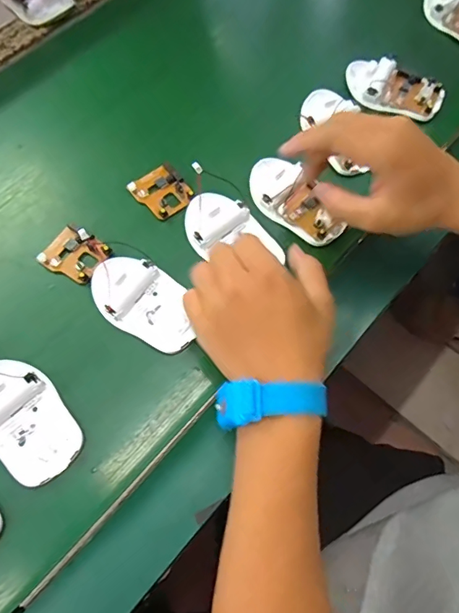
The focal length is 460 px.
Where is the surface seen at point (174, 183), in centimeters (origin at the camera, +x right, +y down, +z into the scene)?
(-5.1, -11.3, 42.5)

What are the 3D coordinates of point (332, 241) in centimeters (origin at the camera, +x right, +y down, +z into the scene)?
(8.9, -5.7, 40.0)

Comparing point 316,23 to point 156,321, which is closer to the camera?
point 156,321

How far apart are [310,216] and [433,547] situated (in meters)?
0.293

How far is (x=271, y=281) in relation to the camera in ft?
0.961

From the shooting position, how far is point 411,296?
1244mm

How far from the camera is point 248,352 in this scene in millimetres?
301

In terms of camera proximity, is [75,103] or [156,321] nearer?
[156,321]

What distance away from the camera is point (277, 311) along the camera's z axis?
0.295 m

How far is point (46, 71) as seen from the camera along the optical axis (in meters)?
0.679

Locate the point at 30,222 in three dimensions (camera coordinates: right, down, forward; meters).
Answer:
(-0.178, -0.075, 0.414)

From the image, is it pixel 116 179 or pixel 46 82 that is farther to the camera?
pixel 116 179

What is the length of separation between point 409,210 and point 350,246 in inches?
2.97

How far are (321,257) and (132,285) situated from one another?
6.39 inches

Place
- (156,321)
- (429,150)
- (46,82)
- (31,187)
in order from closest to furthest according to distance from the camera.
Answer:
(429,150)
(156,321)
(31,187)
(46,82)

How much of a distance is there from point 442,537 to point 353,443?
0.188 metres

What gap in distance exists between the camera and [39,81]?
675 millimetres

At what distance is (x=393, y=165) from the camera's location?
307 mm

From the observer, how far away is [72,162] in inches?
29.14

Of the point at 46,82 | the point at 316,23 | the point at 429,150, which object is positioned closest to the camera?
the point at 429,150

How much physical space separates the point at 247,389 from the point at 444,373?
107.0 centimetres

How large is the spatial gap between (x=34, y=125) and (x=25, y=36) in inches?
7.57

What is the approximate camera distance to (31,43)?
50.9cm
